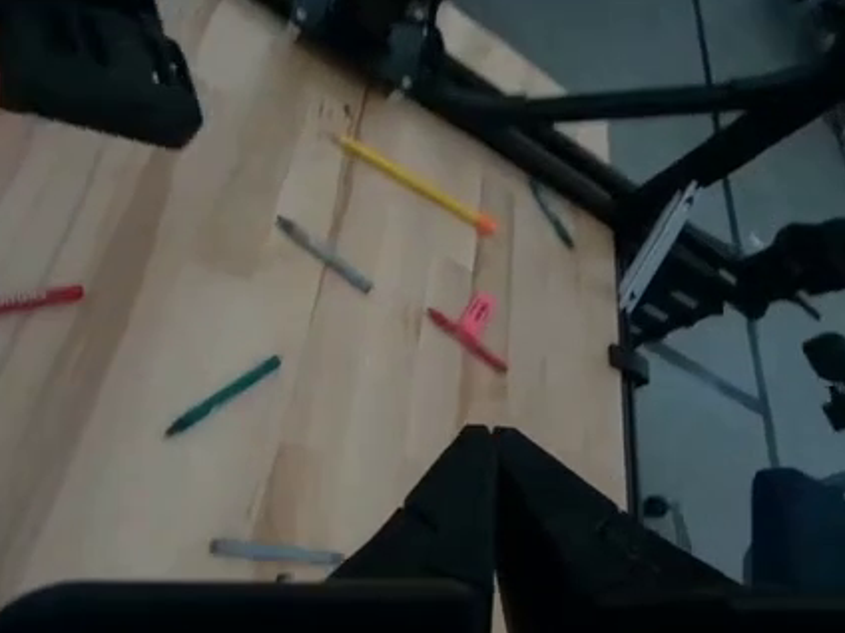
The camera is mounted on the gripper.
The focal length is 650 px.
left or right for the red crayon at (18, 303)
Left
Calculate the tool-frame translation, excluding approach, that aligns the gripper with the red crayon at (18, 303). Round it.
25 centimeters left and 4 centimeters down
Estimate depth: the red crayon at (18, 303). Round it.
36 centimeters
